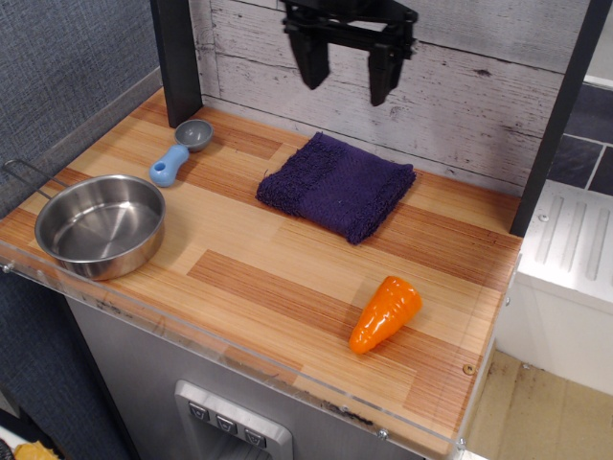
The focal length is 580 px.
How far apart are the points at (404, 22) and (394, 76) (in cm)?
5.7
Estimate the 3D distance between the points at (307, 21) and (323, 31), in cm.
1.6
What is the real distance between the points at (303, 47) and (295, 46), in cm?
0.7
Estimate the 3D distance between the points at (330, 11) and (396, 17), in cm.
4.4
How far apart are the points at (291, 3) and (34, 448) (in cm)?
31.4
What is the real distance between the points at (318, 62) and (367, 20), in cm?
7.1
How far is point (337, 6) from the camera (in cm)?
38.1
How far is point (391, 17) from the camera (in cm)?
37.3
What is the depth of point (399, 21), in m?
0.370
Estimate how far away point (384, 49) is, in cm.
38.1
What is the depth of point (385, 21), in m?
0.374
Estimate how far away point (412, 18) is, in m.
0.369
